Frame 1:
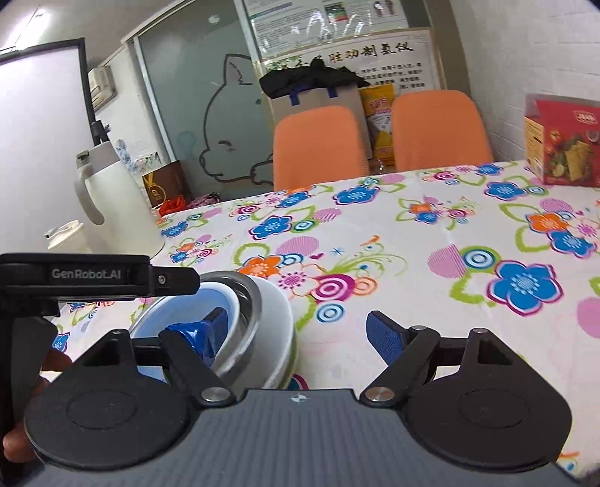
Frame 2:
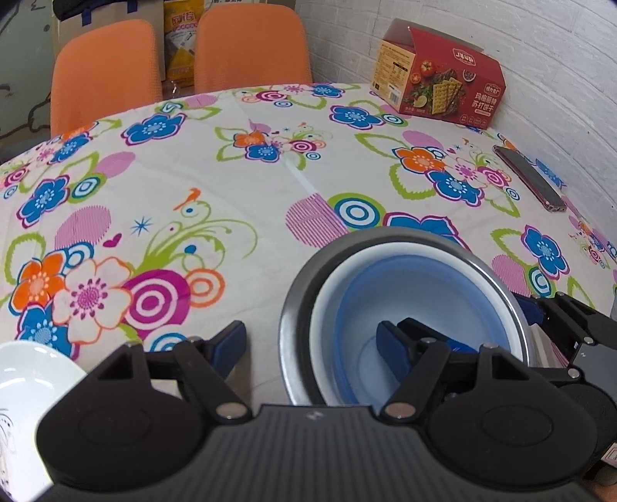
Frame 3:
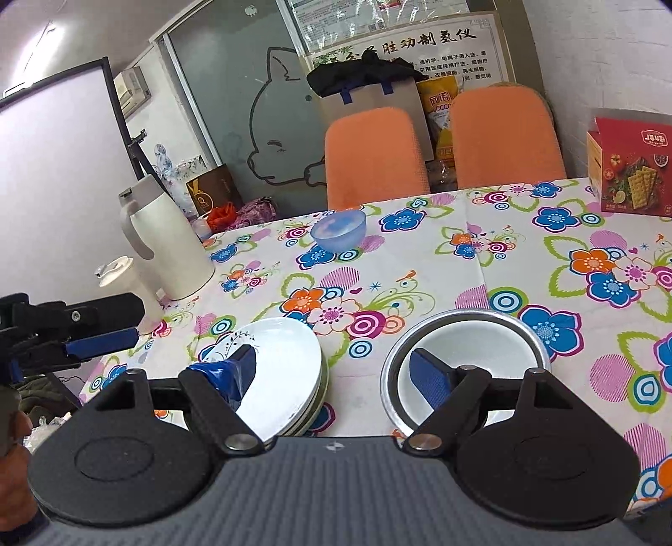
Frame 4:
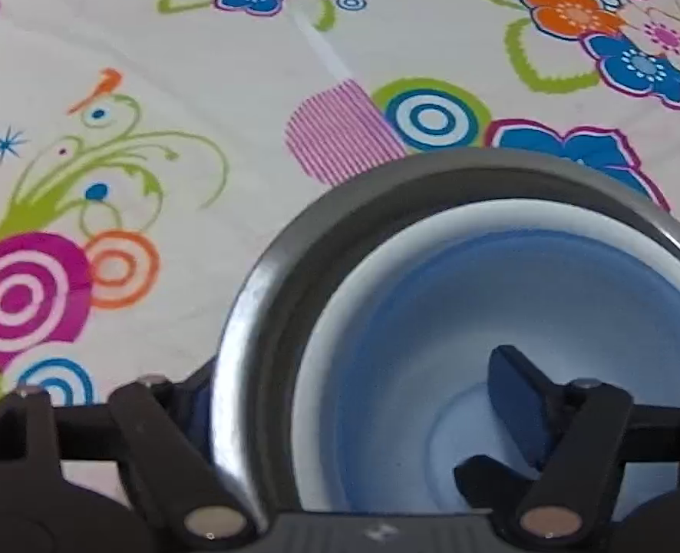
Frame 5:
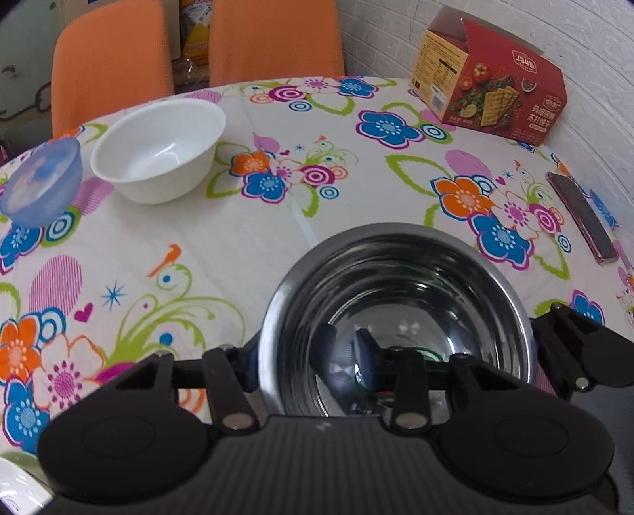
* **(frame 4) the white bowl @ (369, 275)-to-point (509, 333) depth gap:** 2.3 centimetres
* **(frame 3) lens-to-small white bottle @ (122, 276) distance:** 47.2 centimetres
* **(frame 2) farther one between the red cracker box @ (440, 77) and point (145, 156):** the red cracker box @ (440, 77)
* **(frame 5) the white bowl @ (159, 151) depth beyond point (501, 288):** 9.2 centimetres
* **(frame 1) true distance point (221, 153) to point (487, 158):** 148.6 centimetres
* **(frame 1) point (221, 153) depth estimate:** 167.3 centimetres
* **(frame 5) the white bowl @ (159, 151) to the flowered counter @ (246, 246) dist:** 14.5 centimetres
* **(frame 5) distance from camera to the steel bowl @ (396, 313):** 16.7 centimetres
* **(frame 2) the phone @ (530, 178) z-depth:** 36.1 centimetres
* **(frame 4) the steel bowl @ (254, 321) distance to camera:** 11.7 centimetres
